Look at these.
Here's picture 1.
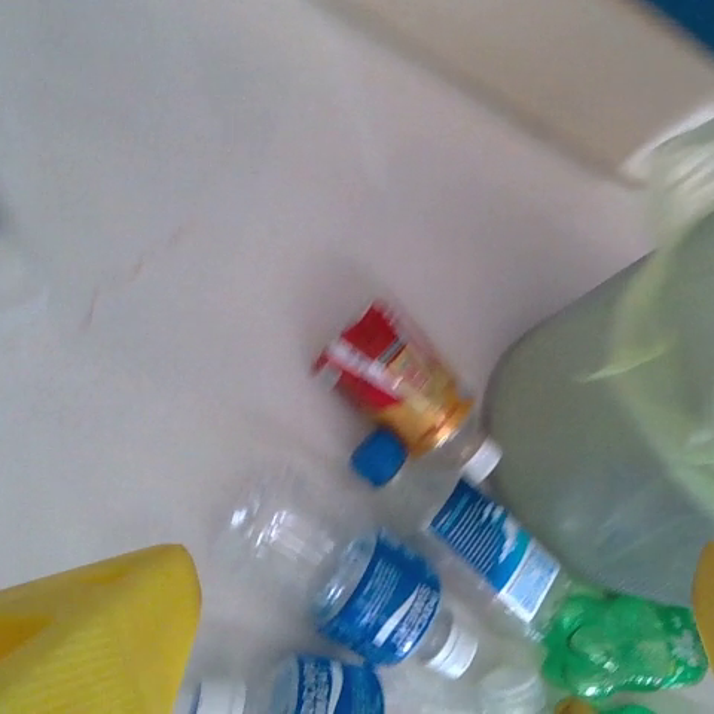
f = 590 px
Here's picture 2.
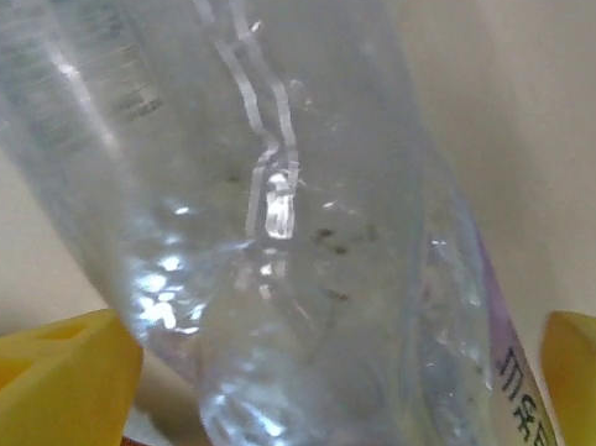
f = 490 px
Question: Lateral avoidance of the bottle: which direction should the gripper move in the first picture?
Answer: left

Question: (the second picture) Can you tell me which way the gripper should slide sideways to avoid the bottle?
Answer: right

